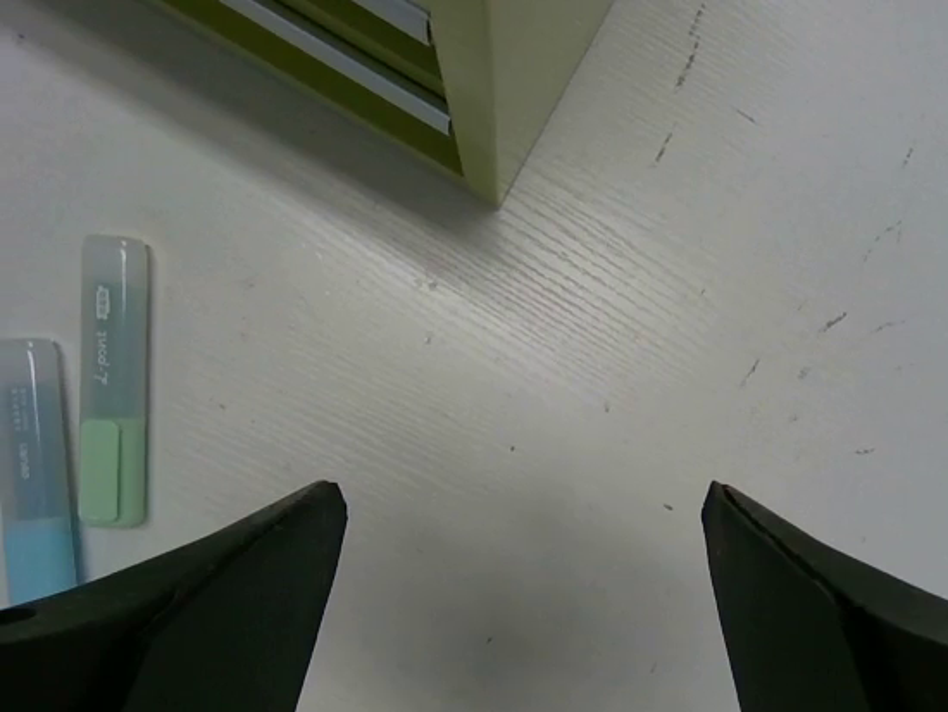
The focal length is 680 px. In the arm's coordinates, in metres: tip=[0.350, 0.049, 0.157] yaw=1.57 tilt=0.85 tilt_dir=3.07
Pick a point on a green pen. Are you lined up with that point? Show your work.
Green pen: pixel (112, 262)
Going straight down, the gripper lands at: (513, 448)
Offset right in the image ≈ -0.160 m
Offset up in the image ≈ 0.075 m
Image right, in the arm's axes = (cos(yaw), sin(yaw)) = (cos(1.57), sin(1.57)) = (0.001, 1.000)
Image up, in the arm's axes = (-sin(yaw), cos(yaw)) = (-1.000, 0.001)
Move = offset right · image right + offset up · image up = -0.160 · (0.001, 1.000) + 0.075 · (-1.000, 0.001) = (-0.075, -0.160) m
Goal = tip + move = (0.350, 0.049) + (-0.075, -0.160) = (0.275, -0.111) m
Length of the move = √((-0.075)² + (-0.160)²) = 0.177 m
Lined up (within 0.02 m)? 0.177 ≥ 0.02, so no
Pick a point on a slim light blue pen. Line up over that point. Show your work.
Slim light blue pen: pixel (40, 550)
Going straight down, the gripper lands at: (513, 448)
Offset right in the image ≈ -0.193 m
Offset up in the image ≈ -0.042 m
Image right, in the arm's axes = (cos(yaw), sin(yaw)) = (cos(1.57), sin(1.57)) = (0.001, 1.000)
Image up, in the arm's axes = (-sin(yaw), cos(yaw)) = (-1.000, 0.001)
Move = offset right · image right + offset up · image up = -0.193 · (0.001, 1.000) + (-0.042) · (-1.000, 0.001) = (0.042, -0.193) m
Goal = tip + move = (0.350, 0.049) + (0.042, -0.193) = (0.392, -0.144) m
Length of the move = √(0.042² + (-0.193)²) = 0.198 m
Lined up already (within 0.02 m)? 0.198 ≥ 0.02, so no
